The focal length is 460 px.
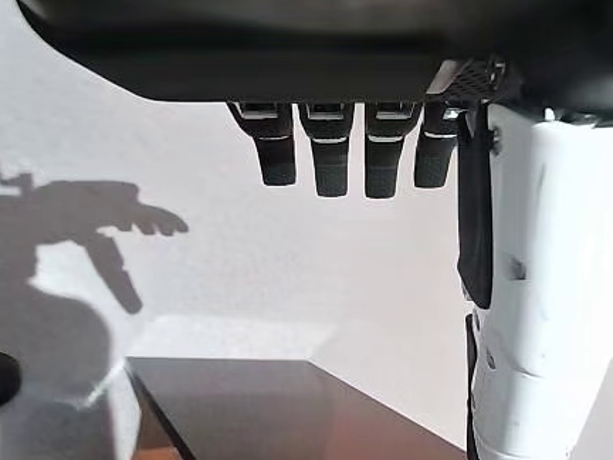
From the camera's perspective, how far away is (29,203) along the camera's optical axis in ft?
1.882

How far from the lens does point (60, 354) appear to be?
576 mm

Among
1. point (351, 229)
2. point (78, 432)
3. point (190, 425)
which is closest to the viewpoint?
point (190, 425)

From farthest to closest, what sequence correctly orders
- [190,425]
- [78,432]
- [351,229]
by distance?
1. [351,229]
2. [78,432]
3. [190,425]

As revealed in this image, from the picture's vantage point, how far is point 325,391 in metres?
0.584

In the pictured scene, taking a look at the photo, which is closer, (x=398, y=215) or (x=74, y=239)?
(x=74, y=239)

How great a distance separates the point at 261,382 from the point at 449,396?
493 mm

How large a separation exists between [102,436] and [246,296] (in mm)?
242

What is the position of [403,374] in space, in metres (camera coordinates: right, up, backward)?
(0.183, -0.270, -0.854)

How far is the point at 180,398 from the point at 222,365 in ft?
0.498

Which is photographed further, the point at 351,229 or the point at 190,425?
the point at 351,229

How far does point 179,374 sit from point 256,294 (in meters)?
0.178

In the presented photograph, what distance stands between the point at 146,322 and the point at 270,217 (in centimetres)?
23.3

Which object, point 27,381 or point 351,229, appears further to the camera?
point 351,229

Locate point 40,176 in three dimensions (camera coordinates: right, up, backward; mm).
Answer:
(-305, 62, -582)

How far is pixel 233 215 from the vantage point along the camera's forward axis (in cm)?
71.1

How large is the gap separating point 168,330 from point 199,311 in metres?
0.046

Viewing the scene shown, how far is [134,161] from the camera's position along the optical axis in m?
0.640

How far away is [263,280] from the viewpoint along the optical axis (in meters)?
0.725

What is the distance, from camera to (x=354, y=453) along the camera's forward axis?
1.299ft

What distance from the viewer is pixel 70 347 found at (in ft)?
1.907

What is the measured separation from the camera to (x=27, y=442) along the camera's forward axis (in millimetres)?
554

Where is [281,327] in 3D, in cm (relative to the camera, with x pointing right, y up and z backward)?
(-3.6, -15.2, -73.3)
